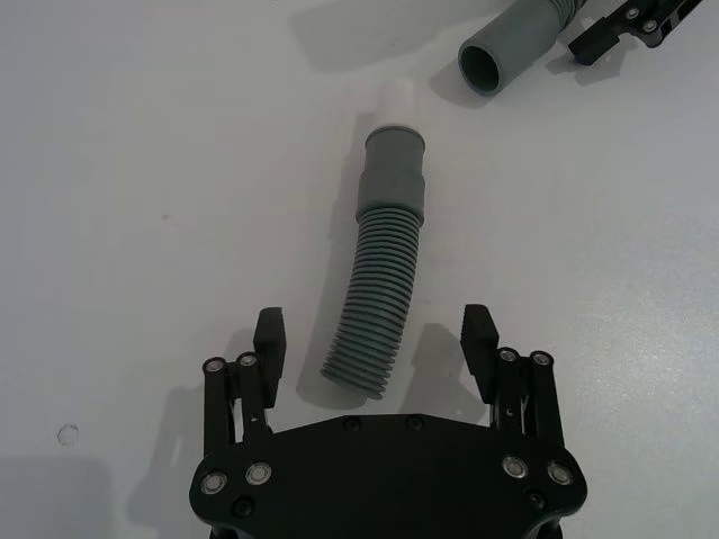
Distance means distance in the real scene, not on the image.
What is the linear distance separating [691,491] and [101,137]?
0.254m

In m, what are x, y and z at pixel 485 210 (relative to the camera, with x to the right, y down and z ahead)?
(0.052, -0.024, 0.184)

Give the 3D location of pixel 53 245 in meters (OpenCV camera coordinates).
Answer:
(-0.106, -0.008, 0.152)

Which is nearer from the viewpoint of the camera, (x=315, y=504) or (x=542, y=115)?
(x=315, y=504)

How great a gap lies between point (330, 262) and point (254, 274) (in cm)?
2.8

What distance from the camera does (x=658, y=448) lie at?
0.158m

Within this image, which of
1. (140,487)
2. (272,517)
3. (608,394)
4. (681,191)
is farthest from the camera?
(681,191)

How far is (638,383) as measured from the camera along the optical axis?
0.166m

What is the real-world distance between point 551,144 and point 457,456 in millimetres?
159

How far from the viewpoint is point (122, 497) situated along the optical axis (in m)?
0.128

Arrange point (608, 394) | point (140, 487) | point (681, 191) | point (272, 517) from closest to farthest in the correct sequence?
point (272, 517), point (140, 487), point (608, 394), point (681, 191)

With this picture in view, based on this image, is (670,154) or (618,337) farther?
(670,154)

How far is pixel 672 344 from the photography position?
175 mm

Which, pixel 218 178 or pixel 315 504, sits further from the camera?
pixel 218 178

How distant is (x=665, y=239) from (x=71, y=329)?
0.237 meters

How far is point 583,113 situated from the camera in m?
0.217

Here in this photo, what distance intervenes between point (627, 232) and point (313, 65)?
159 mm

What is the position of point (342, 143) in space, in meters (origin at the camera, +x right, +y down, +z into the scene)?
(-0.007, -0.053, 0.188)

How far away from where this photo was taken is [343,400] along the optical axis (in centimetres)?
15.0

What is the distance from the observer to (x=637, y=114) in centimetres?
22.3

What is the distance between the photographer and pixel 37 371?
0.448 ft

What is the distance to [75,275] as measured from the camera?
14.9cm

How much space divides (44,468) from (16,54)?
16.4cm
